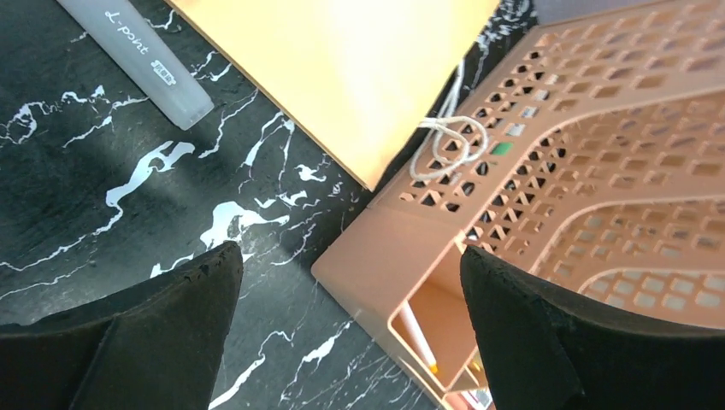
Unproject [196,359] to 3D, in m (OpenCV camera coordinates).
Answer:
(-0.047, 0.045, 0.109)

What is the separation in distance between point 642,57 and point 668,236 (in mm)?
165

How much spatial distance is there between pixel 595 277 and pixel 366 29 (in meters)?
0.29

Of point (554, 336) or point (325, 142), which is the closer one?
point (554, 336)

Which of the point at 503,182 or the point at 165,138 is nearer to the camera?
the point at 165,138

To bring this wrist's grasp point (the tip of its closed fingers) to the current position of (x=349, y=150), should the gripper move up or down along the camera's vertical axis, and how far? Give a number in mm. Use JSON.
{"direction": "up", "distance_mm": 58}

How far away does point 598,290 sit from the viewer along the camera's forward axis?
1.321 ft

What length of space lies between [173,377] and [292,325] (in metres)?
0.17

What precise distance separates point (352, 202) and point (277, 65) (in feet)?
0.35

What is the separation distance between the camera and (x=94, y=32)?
16.6 centimetres

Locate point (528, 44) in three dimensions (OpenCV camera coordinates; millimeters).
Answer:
(157, -149, 332)

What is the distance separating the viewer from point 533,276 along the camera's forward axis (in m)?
0.11

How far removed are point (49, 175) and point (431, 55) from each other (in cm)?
25.2

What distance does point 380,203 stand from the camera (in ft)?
0.90

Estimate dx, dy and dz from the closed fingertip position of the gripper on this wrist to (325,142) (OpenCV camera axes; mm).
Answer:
(-18, -62, 98)

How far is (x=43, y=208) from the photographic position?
17.5cm

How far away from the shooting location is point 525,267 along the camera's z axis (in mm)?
275

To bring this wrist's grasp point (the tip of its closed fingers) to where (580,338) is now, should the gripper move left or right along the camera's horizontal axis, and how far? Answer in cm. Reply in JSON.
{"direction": "right", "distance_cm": 4.6}

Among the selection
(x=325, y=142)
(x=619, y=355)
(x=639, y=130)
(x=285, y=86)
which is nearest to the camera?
(x=619, y=355)

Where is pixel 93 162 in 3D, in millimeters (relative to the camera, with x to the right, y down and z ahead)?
(-131, -23, 183)

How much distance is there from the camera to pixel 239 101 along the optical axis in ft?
0.71

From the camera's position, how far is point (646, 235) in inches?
12.68

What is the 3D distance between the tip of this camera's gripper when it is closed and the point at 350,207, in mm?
125

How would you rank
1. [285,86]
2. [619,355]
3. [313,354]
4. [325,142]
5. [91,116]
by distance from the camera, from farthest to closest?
[313,354] → [325,142] → [285,86] → [91,116] → [619,355]

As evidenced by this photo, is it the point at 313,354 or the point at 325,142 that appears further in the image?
the point at 313,354

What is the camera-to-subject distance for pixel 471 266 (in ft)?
0.45

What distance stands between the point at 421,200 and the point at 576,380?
0.18 meters
